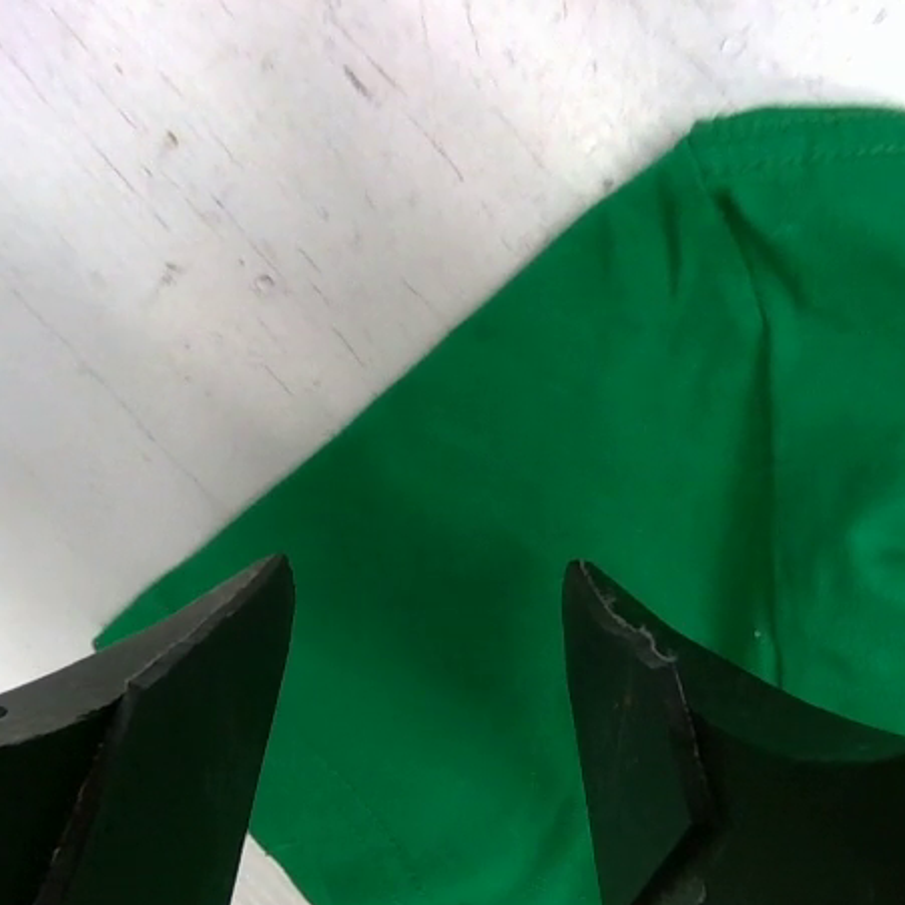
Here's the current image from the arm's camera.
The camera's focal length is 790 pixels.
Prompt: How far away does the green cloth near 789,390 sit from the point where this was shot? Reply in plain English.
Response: Its depth is about 152mm.

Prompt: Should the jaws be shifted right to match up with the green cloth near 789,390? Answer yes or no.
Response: Yes.

